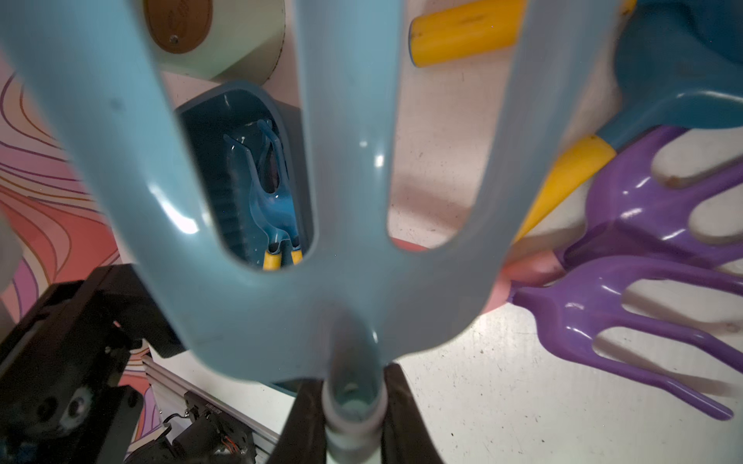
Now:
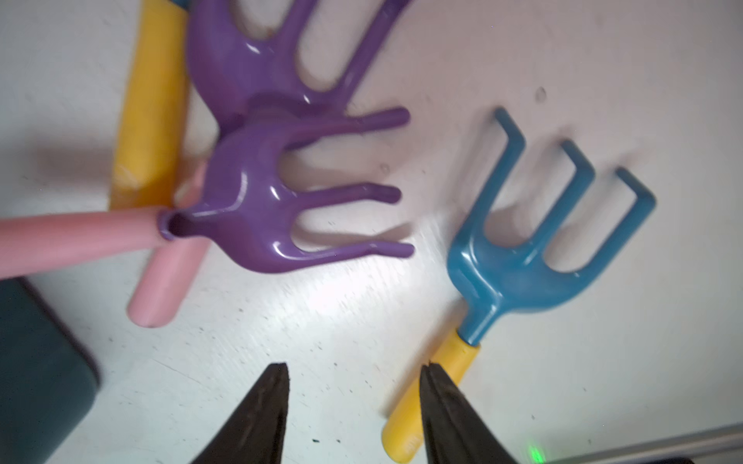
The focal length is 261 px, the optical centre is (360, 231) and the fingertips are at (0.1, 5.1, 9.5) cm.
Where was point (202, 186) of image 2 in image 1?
[544, 274]
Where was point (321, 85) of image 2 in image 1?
[702, 236]
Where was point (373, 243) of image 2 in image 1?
[669, 380]
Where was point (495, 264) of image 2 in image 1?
out of view
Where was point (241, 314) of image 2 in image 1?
[480, 355]
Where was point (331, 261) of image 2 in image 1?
[610, 371]
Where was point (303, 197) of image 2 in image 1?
[621, 314]
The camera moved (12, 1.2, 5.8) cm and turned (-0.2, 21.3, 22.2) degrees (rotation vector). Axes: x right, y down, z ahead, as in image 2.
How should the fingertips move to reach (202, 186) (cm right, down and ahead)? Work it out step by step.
In image 1: (544, 274)
Lens distortion: small
Corrected for the turn = (544, 274) rotated by (0.2, -21.3, -22.2) degrees = (428, 222)
Shift in x = 428 - 202 = 226 px
Pixels from centre = 428 - 360 = 68 px
Depth = (focal length * move right - pixels from centre * move ahead) / shift = (261 * 12 - 68 * 5.8) / 226 = (3132 - 394.4) / 226 = 2737.6 / 226 = 12.1 cm
Right of the camera = (x - centre x) * depth / focal length = (202 - 360) * 12.1 / 261 = -7.3 cm
Down from the camera = (y - centre y) * depth / focal length = (186 - 231) * 12.1 / 261 = -2.1 cm
From the fingertips = (right, down, depth) - fingertips = (-7.3, -2.1, 12.1) - (0.1, 5.1, 9.5) = (-7.4, -7.2, 2.6) cm
Between the fingers? no
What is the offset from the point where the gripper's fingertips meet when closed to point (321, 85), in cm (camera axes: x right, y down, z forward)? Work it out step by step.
In image 1: (702, 236)
Lens distortion: small
Corrected for the turn = (702, 236) rotated by (0.2, -21.3, -22.2) degrees = (505, 156)
Shift in x = 505 - 321 = 184 px
Pixels from centre = 505 - 360 = 145 px
Depth = (focal length * move right - pixels from centre * move ahead) / shift = (261 * 12 - 145 * 5.8) / 184 = (3132 - 841) / 184 = 2291 / 184 = 12.5 cm
Right of the camera: about -1.8 cm
Down from the camera: about -6.6 cm
From the fingertips = (right, down, depth) - fingertips = (-1.8, -6.6, 12.5) - (0.1, 5.1, 9.5) = (-1.9, -11.7, 3.0) cm
Between the fingers? no
